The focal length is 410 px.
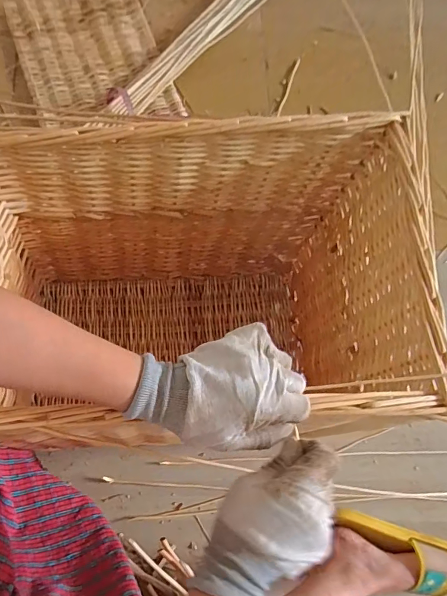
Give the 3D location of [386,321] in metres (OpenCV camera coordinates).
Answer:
(0.187, 0.040, 0.544)

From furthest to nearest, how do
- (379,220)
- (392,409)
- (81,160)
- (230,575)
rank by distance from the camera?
1. (379,220)
2. (81,160)
3. (392,409)
4. (230,575)

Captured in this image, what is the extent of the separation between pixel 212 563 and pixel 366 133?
509mm

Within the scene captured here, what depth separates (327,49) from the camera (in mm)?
1124

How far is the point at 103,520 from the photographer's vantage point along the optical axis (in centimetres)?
52.7

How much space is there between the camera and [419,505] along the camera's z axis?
0.749m

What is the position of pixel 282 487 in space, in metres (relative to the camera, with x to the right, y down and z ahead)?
(0.044, 0.154, 0.317)

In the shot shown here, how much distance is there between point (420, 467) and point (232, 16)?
1092mm

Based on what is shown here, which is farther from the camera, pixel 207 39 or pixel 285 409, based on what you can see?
pixel 207 39

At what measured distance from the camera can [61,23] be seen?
3.537ft

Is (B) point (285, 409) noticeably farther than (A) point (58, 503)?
No

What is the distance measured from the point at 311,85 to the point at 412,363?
0.858 metres

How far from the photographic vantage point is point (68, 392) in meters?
0.317

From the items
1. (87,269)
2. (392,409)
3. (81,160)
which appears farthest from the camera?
(87,269)

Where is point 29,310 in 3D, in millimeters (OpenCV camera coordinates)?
(-153, 13, 300)

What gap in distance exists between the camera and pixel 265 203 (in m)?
0.665

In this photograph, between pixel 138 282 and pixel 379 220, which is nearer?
pixel 379 220

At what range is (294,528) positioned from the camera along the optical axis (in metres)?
0.304

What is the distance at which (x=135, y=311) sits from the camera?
809 mm

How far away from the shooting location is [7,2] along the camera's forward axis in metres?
1.067

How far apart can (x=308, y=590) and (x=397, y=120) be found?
630mm

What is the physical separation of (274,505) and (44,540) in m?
0.373

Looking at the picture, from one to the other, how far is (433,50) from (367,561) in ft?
3.592
